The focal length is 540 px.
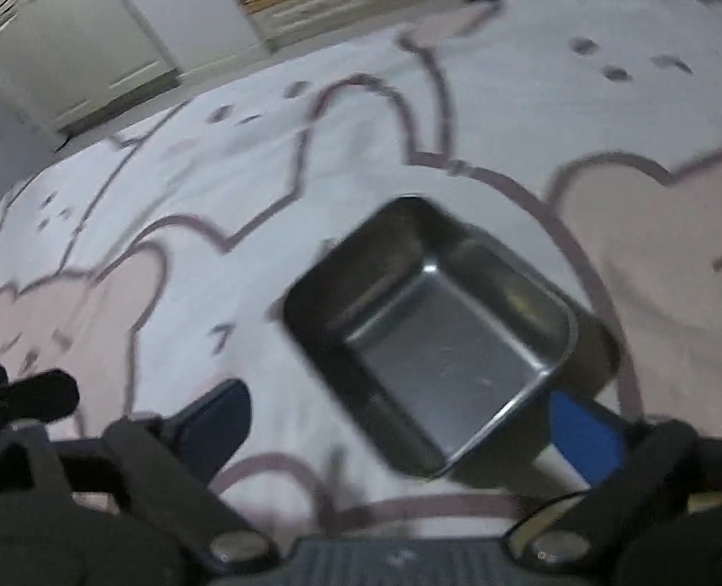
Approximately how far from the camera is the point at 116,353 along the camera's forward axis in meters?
0.401

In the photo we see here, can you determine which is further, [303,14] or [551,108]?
[303,14]

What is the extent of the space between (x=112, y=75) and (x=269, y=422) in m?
2.537

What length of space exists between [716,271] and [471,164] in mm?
173

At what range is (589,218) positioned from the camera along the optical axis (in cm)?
29.3

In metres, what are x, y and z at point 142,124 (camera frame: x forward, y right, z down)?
(0.590, -0.264, -0.198)

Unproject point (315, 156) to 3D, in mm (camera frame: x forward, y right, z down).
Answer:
(418, -37, -107)

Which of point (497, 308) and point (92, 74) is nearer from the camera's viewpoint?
point (497, 308)

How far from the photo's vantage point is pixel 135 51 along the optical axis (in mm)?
2154

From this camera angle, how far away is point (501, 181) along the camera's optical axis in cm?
33.2

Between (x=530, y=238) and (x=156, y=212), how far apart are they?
0.339 m

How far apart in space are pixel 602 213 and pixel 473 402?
0.133m

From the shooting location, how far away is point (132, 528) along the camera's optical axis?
58 millimetres

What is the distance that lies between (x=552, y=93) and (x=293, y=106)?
0.755 feet

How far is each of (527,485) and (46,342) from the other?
0.437 m

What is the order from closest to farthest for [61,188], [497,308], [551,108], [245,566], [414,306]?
[245,566]
[497,308]
[414,306]
[551,108]
[61,188]

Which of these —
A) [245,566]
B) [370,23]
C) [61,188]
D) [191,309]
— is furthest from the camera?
[370,23]

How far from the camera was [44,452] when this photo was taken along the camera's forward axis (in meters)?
0.074

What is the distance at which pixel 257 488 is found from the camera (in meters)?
0.295

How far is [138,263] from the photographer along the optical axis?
448 mm

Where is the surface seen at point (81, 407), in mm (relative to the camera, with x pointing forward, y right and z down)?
(390, -227, 94)

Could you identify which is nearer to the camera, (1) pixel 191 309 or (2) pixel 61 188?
(1) pixel 191 309

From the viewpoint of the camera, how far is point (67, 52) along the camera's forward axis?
2.128 m
